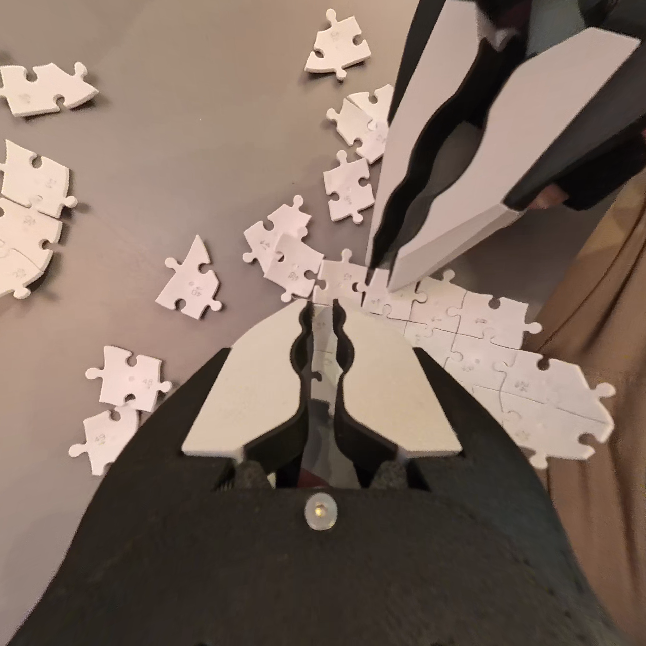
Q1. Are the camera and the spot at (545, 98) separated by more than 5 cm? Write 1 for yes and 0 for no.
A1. 1

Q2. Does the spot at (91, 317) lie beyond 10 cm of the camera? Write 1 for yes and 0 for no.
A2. 1

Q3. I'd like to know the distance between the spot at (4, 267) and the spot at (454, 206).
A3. 20.4 cm

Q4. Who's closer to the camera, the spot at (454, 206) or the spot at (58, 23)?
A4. the spot at (454, 206)

